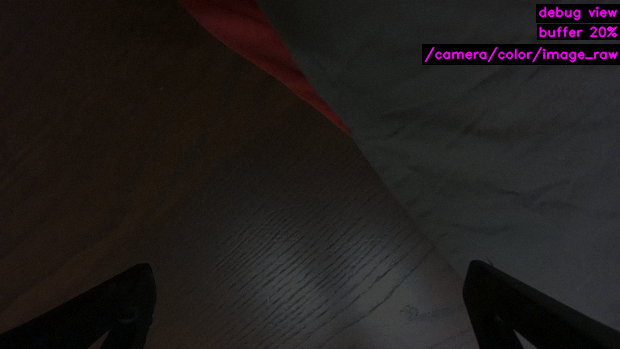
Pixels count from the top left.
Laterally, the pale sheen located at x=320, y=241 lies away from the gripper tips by 1 centimetre to the right.
